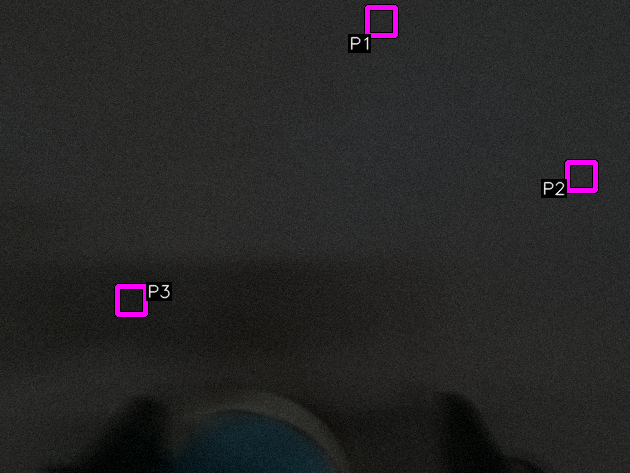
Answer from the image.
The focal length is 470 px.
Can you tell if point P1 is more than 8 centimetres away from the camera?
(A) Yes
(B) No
(A) Yes
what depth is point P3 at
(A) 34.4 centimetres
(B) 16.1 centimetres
(B) 16.1 centimetres
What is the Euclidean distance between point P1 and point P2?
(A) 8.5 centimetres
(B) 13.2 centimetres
(A) 8.5 centimetres
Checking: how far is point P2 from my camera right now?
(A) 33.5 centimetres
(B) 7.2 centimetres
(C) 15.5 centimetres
(C) 15.5 centimetres
